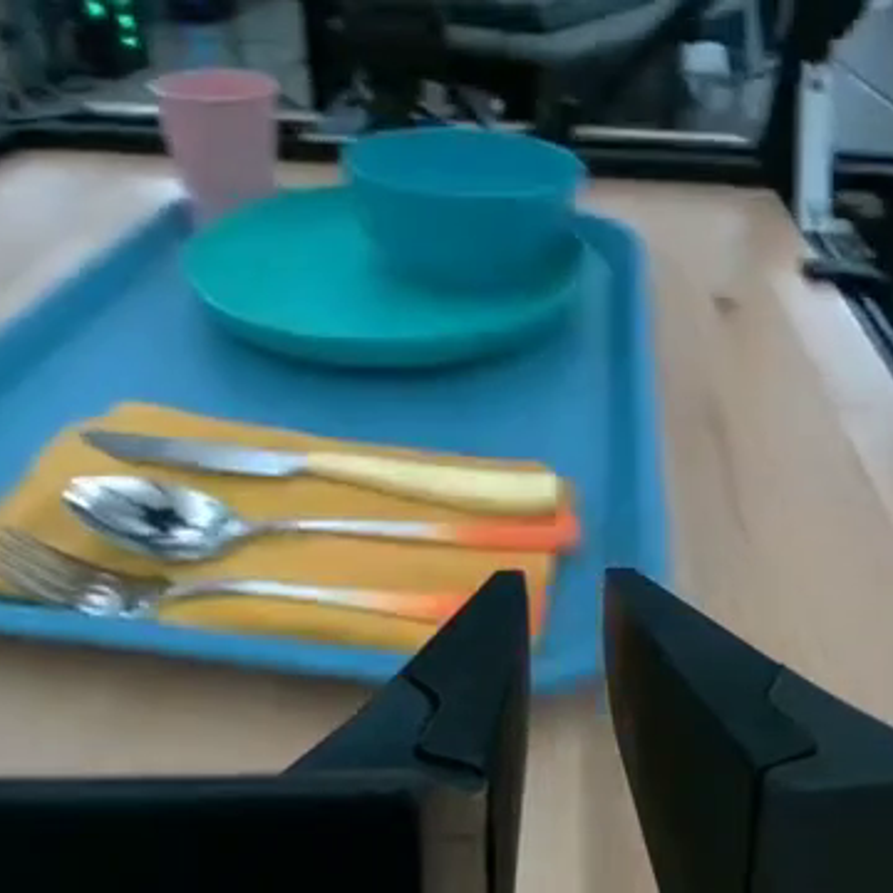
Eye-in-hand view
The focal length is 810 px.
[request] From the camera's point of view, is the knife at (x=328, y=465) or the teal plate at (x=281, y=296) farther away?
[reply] The teal plate
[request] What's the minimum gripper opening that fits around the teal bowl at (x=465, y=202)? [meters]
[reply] 0.123 m
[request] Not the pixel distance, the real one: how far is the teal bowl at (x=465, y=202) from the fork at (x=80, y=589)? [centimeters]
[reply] 27.8 cm
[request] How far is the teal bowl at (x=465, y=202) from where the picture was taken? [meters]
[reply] 0.444 m
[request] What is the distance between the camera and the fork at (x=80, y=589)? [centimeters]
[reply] 29.5 cm
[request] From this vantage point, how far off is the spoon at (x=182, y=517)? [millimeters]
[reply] 315 mm
